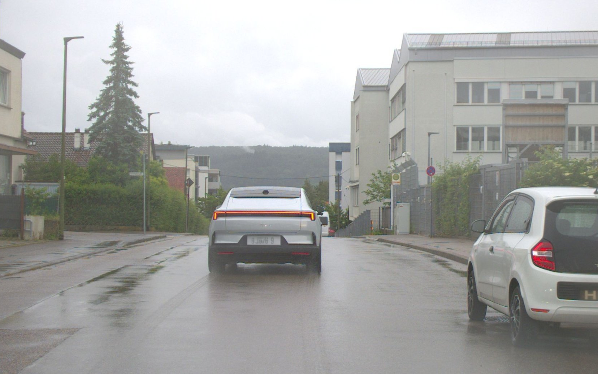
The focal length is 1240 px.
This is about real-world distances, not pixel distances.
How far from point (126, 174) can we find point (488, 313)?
171 feet

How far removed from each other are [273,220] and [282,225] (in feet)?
0.58

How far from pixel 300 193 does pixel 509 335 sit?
31.0 feet

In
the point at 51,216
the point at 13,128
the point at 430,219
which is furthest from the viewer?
the point at 430,219

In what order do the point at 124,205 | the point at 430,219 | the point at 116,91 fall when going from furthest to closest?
the point at 116,91
the point at 124,205
the point at 430,219

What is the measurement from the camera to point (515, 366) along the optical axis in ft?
36.3

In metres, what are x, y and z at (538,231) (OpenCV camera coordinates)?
(2.32, 0.43, 11.93)

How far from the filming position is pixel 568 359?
11.3 meters

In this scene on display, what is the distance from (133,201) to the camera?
208 ft

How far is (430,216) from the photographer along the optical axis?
183 ft

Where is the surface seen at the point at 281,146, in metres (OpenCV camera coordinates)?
(-0.29, -0.67, 20.42)

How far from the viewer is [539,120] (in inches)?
1798

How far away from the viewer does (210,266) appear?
20.5 metres

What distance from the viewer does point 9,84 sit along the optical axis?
44583 millimetres

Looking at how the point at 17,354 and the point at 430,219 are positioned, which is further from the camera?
the point at 430,219

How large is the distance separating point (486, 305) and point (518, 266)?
88.6 inches

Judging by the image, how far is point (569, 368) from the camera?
37.3 ft

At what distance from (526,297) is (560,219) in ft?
2.80

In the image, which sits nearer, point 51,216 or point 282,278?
point 282,278

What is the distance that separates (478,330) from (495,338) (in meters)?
1.90

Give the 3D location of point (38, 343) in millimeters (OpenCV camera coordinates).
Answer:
(-2438, 1453, 11614)

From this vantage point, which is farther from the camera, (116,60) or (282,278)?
(116,60)

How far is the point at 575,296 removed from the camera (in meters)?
11.4
